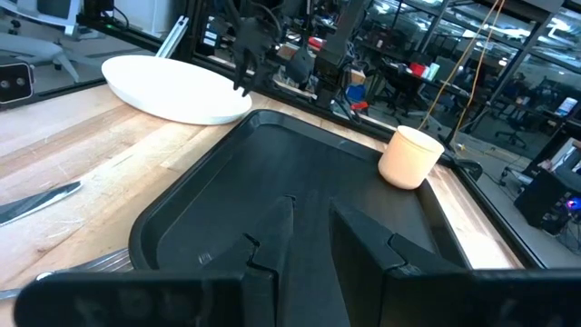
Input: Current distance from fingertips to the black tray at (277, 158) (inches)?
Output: approximately 14.0 in
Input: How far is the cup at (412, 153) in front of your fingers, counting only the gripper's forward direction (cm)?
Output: approximately 37.3 cm
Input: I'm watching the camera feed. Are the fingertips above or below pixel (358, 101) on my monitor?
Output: below
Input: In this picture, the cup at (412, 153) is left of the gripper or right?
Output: right
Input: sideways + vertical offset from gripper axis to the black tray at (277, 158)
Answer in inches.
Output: 1.2 in left, then 3.9 in down
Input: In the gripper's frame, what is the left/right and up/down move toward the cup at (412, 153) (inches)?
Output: 7.7 in right, then 4.0 in down
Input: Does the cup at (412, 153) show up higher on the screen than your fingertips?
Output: yes
